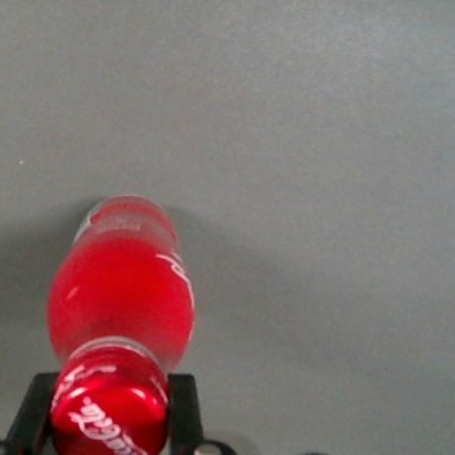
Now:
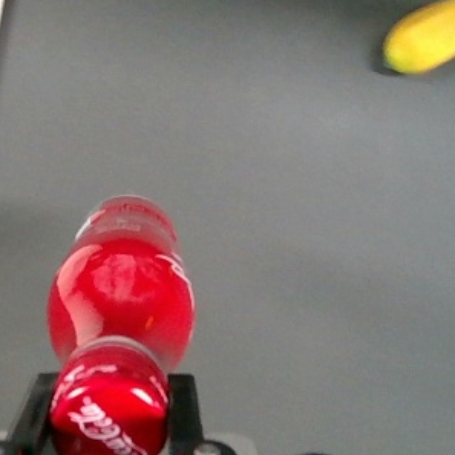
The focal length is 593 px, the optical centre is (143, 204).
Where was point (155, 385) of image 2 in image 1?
moved
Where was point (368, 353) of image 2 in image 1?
[435, 422]
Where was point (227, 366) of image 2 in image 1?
hidden
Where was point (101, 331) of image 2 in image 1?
moved
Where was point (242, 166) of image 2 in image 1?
[210, 111]
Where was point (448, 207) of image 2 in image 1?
out of view
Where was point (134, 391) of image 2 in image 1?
moved
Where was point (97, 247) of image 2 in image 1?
moved
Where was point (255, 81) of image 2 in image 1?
out of view
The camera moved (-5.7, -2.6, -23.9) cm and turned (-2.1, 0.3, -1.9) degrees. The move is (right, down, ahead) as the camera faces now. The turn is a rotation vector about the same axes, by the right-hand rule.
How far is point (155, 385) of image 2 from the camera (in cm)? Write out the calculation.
In image 1: it moved, so can't triangulate
Depth ≈ 12.8 cm
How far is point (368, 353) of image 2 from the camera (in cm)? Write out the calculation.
In image 1: (435, 422)
Lens distortion: small
Corrected for the turn = (435, 422) rotated by (2.1, -0.3, 1.9) degrees = (421, 406)
Shift in x = 421 − 368 = 53 px
Pixels from centre = 421 − 143 = 278 px
Depth = (focal length × move right − pixels from centre × move ahead) ÷ shift = (593 × (-5.7) − 278 × (-23.9)) ÷ 53 = (-3380.1 − (-6644.2)) ÷ 53 = 3264.1 ÷ 53 = 61.6 cm
